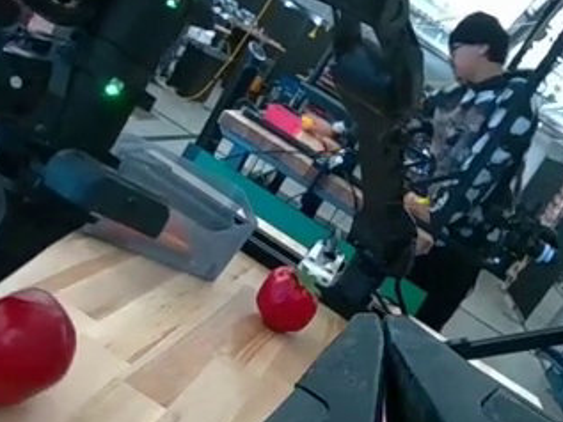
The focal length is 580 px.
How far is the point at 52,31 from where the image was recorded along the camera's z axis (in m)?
0.329

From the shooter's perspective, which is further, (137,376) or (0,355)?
(137,376)

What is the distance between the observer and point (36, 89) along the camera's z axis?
307mm

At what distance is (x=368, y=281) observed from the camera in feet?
2.497

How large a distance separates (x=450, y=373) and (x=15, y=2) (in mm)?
310

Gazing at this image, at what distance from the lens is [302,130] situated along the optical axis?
2.138 m

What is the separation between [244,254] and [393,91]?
13.68 inches

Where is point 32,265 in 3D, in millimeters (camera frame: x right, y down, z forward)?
(-207, 46, 499)

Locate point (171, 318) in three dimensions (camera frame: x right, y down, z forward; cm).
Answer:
(-10.1, 10.0, 53.9)

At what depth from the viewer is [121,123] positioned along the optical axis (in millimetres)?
338

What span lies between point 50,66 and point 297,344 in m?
0.403

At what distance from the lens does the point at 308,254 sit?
0.860 metres

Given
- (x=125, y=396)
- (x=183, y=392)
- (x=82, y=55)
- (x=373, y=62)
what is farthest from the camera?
(x=373, y=62)

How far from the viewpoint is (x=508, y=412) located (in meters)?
0.063

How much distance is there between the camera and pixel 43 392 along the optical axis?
375 millimetres

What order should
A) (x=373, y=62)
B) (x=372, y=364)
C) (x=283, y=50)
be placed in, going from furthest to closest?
1. (x=283, y=50)
2. (x=373, y=62)
3. (x=372, y=364)

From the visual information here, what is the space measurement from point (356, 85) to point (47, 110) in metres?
0.304

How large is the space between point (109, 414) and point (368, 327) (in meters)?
0.340

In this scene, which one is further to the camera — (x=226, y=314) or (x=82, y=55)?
(x=226, y=314)

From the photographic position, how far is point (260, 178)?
1.896 m

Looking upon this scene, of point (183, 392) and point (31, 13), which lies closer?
point (31, 13)

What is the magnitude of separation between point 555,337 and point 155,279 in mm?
501

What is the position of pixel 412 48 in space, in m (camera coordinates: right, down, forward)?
(0.115, -0.141, 0.501)
